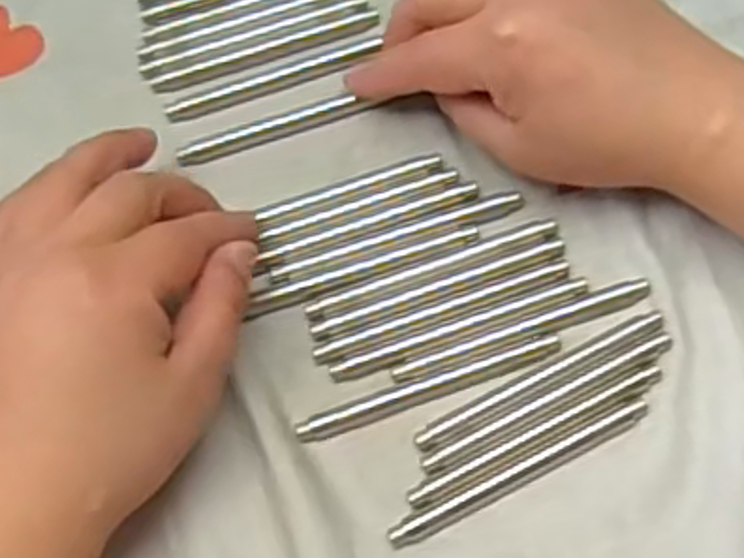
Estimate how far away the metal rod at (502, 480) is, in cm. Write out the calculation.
Edge pixels: (390, 542), (647, 408)
Physical size ≈ 9.4 cm
Apparent size = √((647 - 390)² + (542 - 408)²) = 290 px
Focal length ≈ 1070 px
Depth = focal length × physical size / apparent size = 1070 × 9.4 / 290 = 34.7 cm
